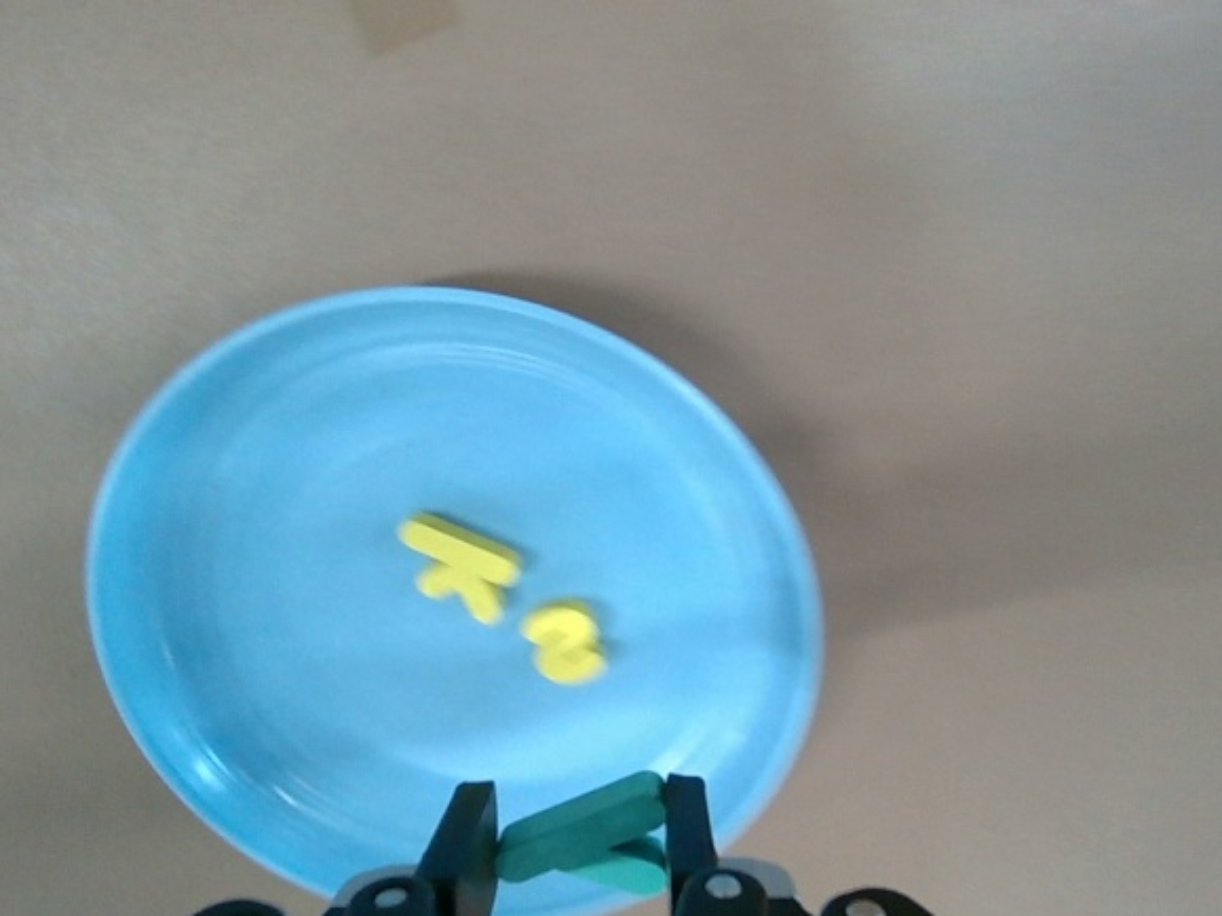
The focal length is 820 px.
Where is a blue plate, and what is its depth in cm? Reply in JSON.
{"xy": [313, 701], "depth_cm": 25.0}
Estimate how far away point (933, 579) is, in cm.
23.9
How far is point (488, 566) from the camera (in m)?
0.228
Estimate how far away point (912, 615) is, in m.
0.244
